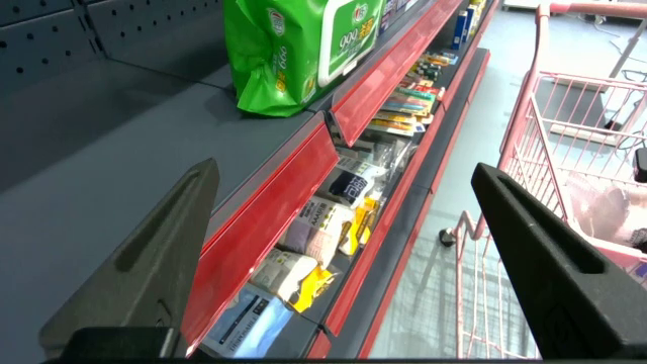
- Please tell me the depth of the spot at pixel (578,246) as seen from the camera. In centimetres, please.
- 8.7 centimetres
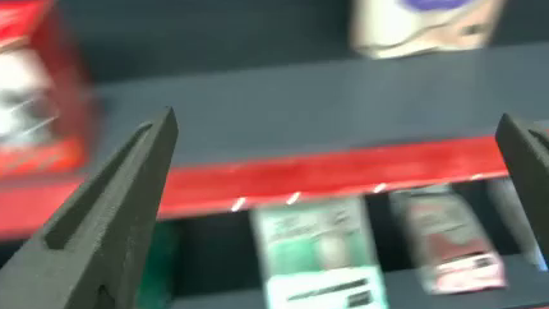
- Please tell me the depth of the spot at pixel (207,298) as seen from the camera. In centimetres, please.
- 73.6 centimetres
